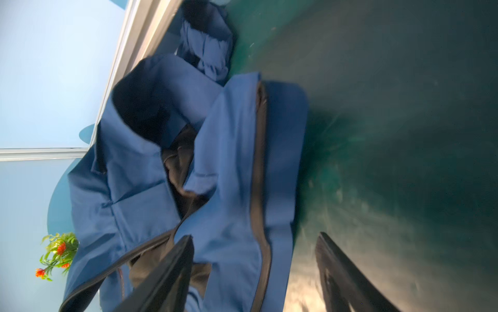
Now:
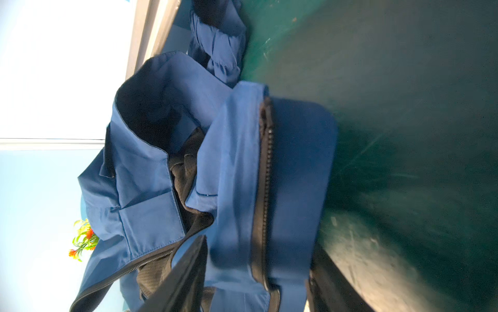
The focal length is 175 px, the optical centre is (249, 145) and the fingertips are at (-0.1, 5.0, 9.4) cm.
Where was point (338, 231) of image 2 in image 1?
[314, 190]
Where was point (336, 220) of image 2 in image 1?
[312, 182]
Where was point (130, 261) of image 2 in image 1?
[125, 253]
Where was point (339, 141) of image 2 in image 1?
[310, 120]
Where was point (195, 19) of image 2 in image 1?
[186, 25]
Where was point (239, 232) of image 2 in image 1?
[241, 187]
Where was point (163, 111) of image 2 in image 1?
[152, 110]
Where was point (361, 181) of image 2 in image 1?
[327, 149]
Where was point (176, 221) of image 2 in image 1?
[171, 209]
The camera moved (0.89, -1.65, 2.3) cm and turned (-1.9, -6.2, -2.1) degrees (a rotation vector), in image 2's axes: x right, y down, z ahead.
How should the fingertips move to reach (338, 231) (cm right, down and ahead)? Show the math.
Same point in image 1: (314, 190)
Lens distortion: small
Without the rotation = (314, 190) rotated by (1.9, 6.2, 2.1) degrees = (334, 189)
Parallax in y = 189 - 231 = -42 px
Pixels from centre = 189 - 145 = 44 px
Depth = (focal length × move down - pixels from centre × move ahead) / parallax = (175 × (-1.65) - 44 × 2.3) / (-42) = (-288.75 - 101.2) / (-42) = -389.95 / (-42) = 9.3 cm
Right of the camera ≈ 4.8 cm
Down from the camera ≈ 4.3 cm
Offset = (right, down, depth) - fingertips = (4.8, 4.3, 9.3) - (-0.1, 5.0, 9.4) = (4.9, -0.7, -0.1) cm
If I closed now, would that point be between the fingertips? maybe
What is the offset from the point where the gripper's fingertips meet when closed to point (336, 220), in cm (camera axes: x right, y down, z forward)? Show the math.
Same point in image 1: (312, 182)
Lens distortion: small
Without the rotation = (312, 182) rotated by (1.9, 6.2, 2.1) degrees = (332, 180)
Parallax in y = 180 - 220 = -40 px
Pixels from centre = 180 - 145 = 35 px
Depth = (focal length × move down - pixels from centre × move ahead) / parallax = (175 × (-1.65) - 35 × 2.3) / (-40) = (-288.75 - 80.5) / (-40) = -369.25 / (-40) = 9.2 cm
Right of the camera ≈ 4.6 cm
Down from the camera ≈ 3.7 cm
Offset = (right, down, depth) - fingertips = (4.6, 3.7, 9.2) - (-0.1, 5.0, 9.4) = (4.7, -1.3, -0.2) cm
If I closed now, would that point be between the fingertips? maybe
